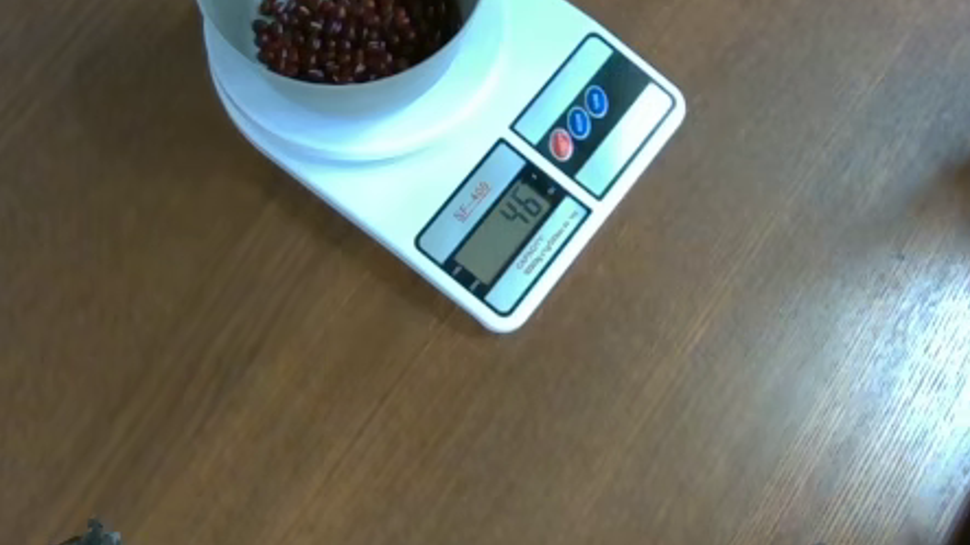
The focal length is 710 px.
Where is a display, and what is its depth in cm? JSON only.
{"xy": [515, 217], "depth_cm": 33.3}
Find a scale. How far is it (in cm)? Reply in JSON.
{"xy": [480, 178], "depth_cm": 33.3}
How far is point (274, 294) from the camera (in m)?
0.34
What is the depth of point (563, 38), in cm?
34.8
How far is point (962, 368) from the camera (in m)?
0.34
